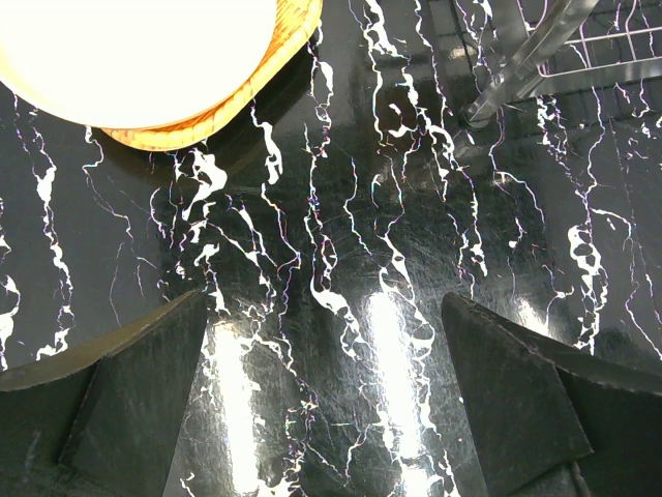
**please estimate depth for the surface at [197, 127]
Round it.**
It's 11 inches away.

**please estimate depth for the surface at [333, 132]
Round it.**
It's 13 inches away.

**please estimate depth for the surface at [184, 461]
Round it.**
It's 12 inches away.

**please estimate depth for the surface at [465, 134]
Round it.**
It's 13 inches away.

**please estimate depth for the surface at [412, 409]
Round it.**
It's 12 inches away.

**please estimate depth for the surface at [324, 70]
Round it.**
It's 13 inches away.

